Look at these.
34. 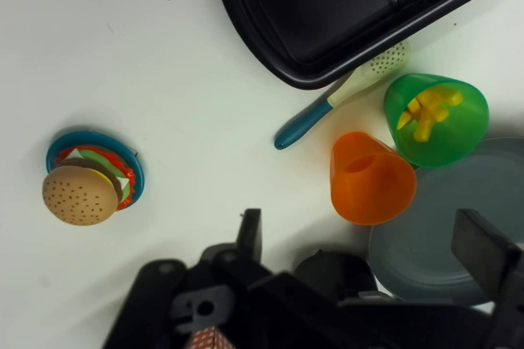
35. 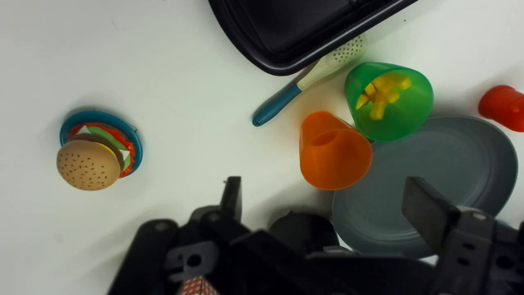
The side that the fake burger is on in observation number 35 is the left.
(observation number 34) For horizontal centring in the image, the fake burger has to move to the right.
